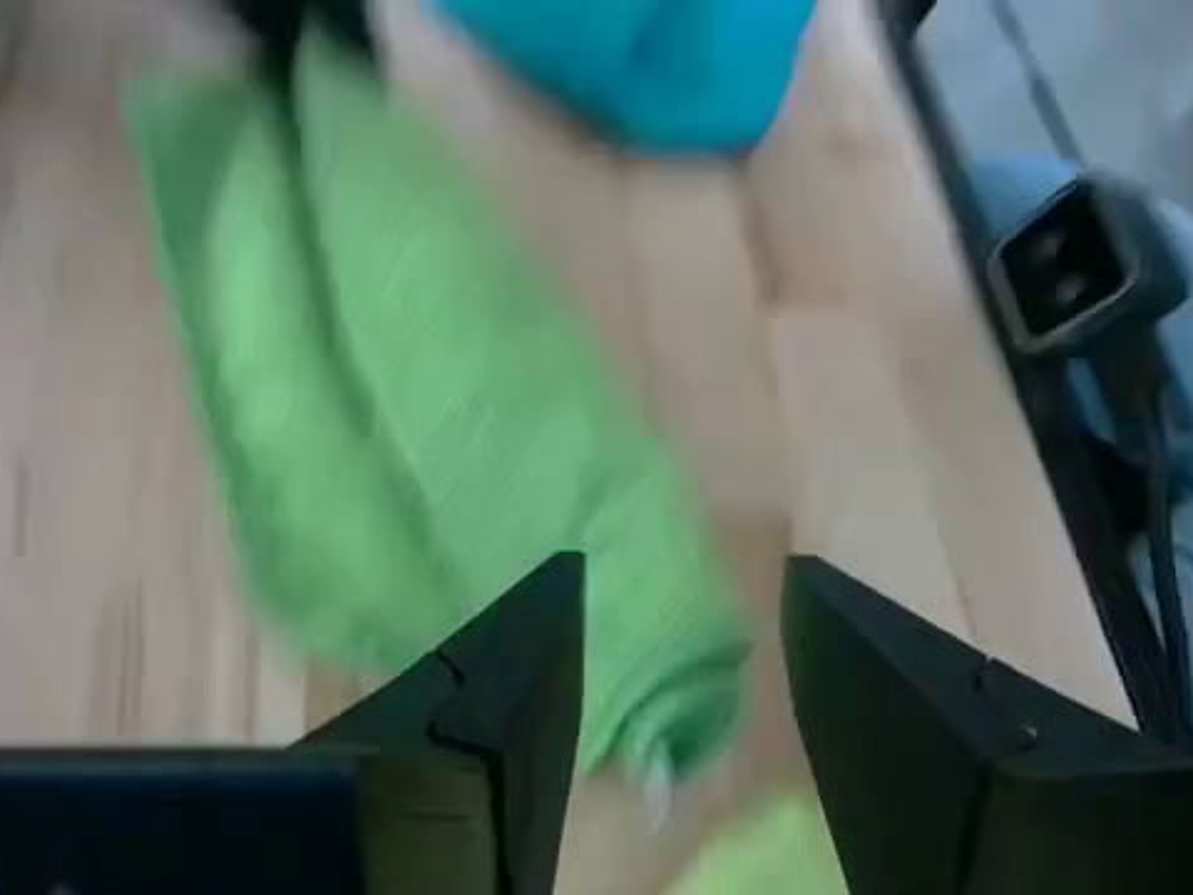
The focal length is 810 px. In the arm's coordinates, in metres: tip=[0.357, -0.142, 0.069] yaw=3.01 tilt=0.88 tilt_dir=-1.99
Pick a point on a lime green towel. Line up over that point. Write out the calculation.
Lime green towel: pixel (433, 448)
Where the gripper would land: (562, 698)
Offset right in the picture ≈ -0.034 m
Offset up in the picture ≈ 0.051 m
Picture right, in the arm's axes = (cos(yaw), sin(yaw)) = (cos(3.01), sin(3.01)) = (-0.991, 0.131)
Picture up, in the arm's axes = (-sin(yaw), cos(yaw)) = (-0.131, -0.991)
Move = offset right × picture right + offset up × picture up = -0.034 × (-0.991, 0.131) + 0.051 × (-0.131, -0.991) = (0.027, -0.055) m
Goal = tip + move = (0.357, -0.142) + (0.027, -0.055) = (0.384, -0.197) m
Length of the move = √(0.027² + (-0.055)²) = 0.061 m
Lined up to begin with (within 0.02 m)? 0.061 ≥ 0.02, so no
